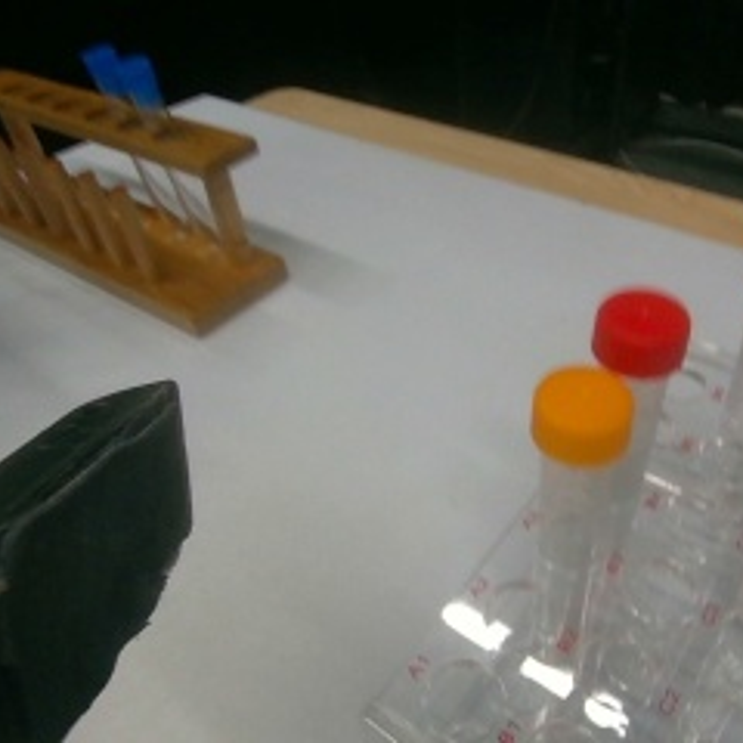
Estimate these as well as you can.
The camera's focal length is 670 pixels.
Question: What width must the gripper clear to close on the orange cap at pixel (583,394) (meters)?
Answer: approx. 0.020 m

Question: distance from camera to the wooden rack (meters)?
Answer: approx. 0.366 m

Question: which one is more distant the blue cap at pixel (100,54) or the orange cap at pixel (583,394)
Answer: the blue cap

